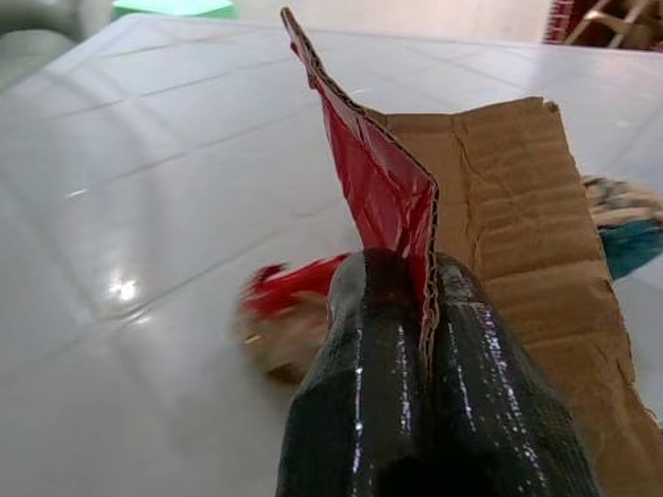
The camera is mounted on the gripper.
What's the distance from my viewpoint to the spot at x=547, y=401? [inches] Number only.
2.5
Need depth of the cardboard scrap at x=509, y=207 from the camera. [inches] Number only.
5.4
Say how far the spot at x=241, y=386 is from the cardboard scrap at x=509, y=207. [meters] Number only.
0.117
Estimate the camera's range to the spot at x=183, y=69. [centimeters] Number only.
51.4
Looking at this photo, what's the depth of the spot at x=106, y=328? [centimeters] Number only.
22.3
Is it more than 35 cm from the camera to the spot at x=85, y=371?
no
